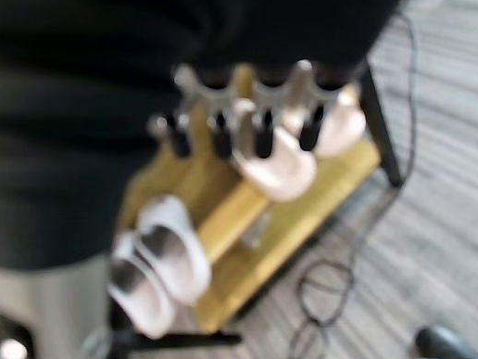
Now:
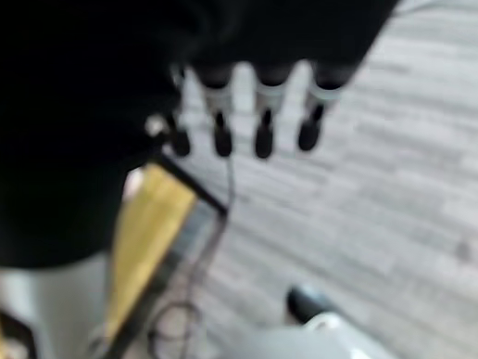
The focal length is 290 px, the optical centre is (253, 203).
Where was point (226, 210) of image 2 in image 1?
[401, 182]
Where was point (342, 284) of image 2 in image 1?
out of view
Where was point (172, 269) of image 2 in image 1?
[329, 229]
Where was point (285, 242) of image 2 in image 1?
[473, 231]
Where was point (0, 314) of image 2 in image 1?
on the gripper
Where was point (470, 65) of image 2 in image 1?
out of view
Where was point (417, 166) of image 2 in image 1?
out of view
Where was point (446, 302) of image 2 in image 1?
out of view
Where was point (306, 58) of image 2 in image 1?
on the gripper
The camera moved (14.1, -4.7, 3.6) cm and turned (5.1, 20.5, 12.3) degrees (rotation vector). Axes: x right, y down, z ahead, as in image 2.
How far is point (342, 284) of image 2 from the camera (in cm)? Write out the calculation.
Match in image 1: out of view, so can't triangulate
Depth ≈ 58.6 cm
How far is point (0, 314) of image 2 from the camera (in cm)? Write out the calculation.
Match in image 1: it moves with the camera, so can't triangulate
Depth ≈ 9.0 cm
